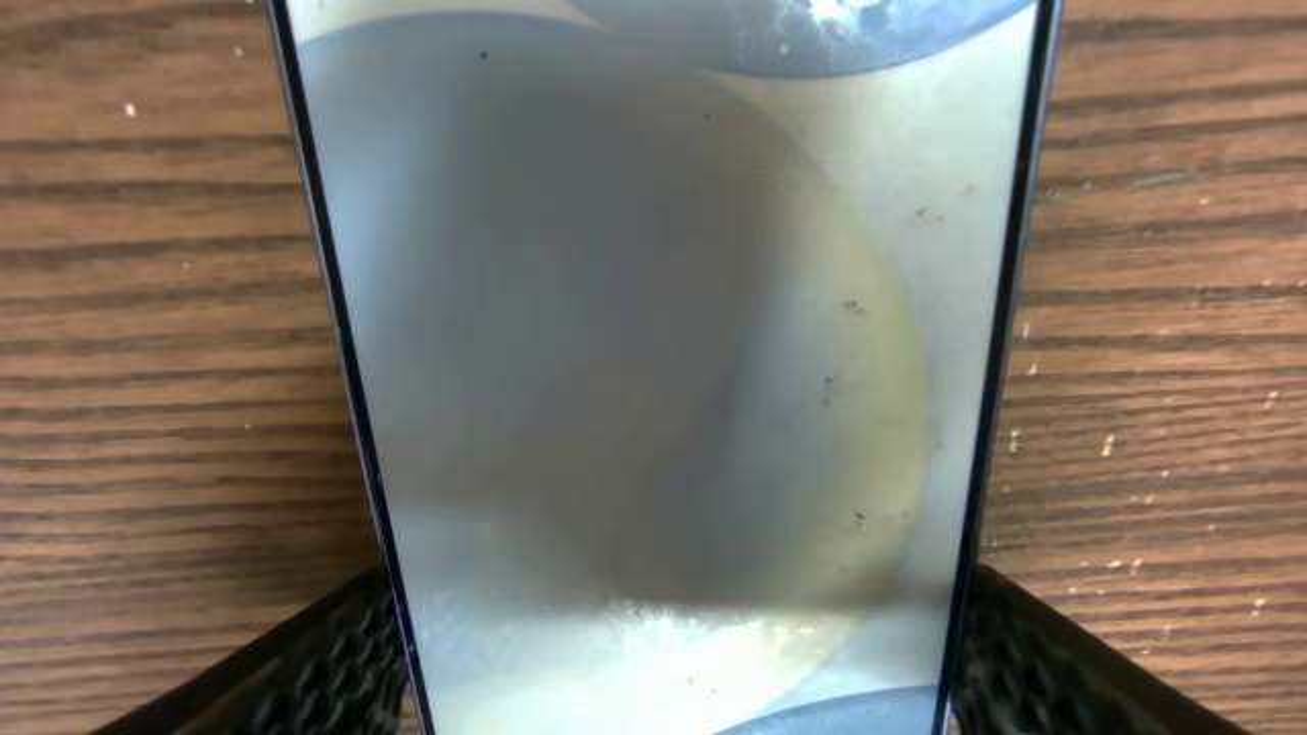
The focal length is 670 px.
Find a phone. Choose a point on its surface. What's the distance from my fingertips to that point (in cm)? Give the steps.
Where the fingertips would meet: at (648, 604), depth: about 9.5 cm
Phone: at (668, 203), depth: about 7.0 cm
Ahead = object depth - fingertip depth = 7.0 - 9.5 = -2.5 cm
Right of the fingertips: about 0.2 cm
Down from the fingertips: about -5.1 cm
Distance = sqrt(ahead^2 + right^2 + down^2) = sqrt((-2.5)^2 + 0.2^2 + (-5.1)^2) = 5.7 cm
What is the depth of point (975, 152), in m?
0.07
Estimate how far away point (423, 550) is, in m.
0.08
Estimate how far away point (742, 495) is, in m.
0.08
